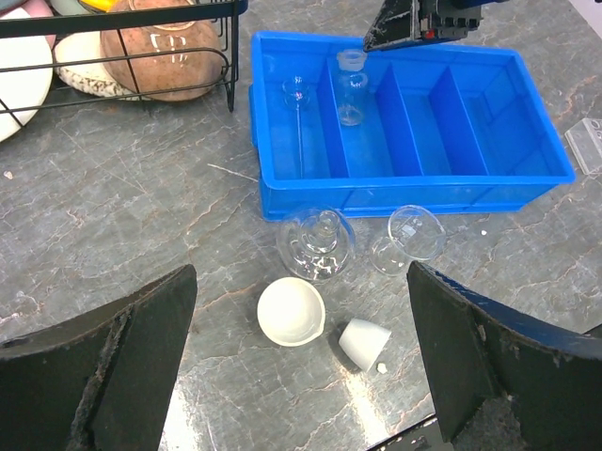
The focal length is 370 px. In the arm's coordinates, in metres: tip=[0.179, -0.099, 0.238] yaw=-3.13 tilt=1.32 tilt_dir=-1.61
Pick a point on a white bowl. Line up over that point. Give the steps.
White bowl: at (291, 311)
Spot straight below the gripper: (263, 345)
Error right in the picture: about 0.025 m
Error up in the picture: about 0.030 m
Picture right, in the arm's axes = (cos(yaw), sin(yaw)) = (cos(-3.13), sin(-3.13)) = (-1.000, -0.012)
Picture up, in the arm's axes = (-sin(yaw), cos(yaw)) = (0.012, -1.000)
Move = error right * picture right + error up * picture up = 0.025 * (-1.000, -0.012) + 0.030 * (0.012, -1.000) = (-0.025, -0.030) m
New position = tip + move = (0.179, -0.099) + (-0.025, -0.030) = (0.154, -0.129) m
Length of the move = sqrt((-0.025)^2 + (-0.030)^2) = 0.039 m
Lined up before the move (within 0.02 m)? 0.039 >= 0.02, so no
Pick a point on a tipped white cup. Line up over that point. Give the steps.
Tipped white cup: at (363, 341)
Spot straight below the gripper: (263, 345)
Error right in the picture: about 0.090 m
Error up in the picture: about 0.001 m
Picture right, in the arm's axes = (cos(yaw), sin(yaw)) = (cos(-3.13), sin(-3.13)) = (-1.000, -0.012)
Picture up, in the arm's axes = (-sin(yaw), cos(yaw)) = (0.012, -1.000)
Move = error right * picture right + error up * picture up = 0.090 * (-1.000, -0.012) + 0.001 * (0.012, -1.000) = (-0.090, -0.002) m
New position = tip + move = (0.179, -0.099) + (-0.090, -0.002) = (0.089, -0.101) m
Length of the move = sqrt((-0.090)^2 + (-0.002)^2) = 0.090 m
Lined up before the move (within 0.02 m)? 0.090 >= 0.02, so no
